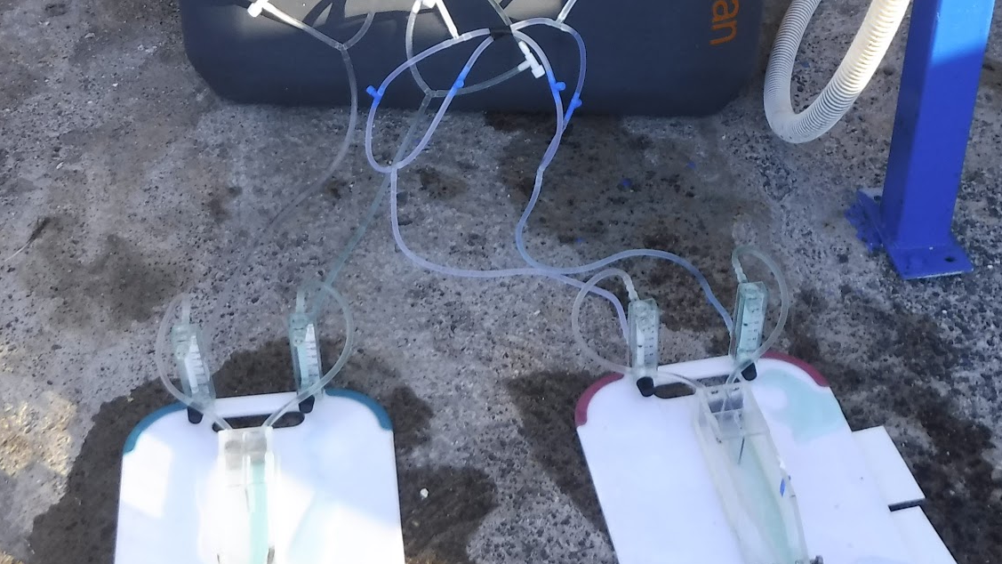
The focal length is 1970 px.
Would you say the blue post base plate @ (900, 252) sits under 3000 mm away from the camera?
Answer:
Yes
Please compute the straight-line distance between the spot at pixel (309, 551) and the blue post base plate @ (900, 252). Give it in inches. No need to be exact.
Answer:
25 in
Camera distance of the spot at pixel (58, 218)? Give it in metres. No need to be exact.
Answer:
1.92 m
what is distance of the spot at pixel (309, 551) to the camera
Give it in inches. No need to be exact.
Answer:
64 in
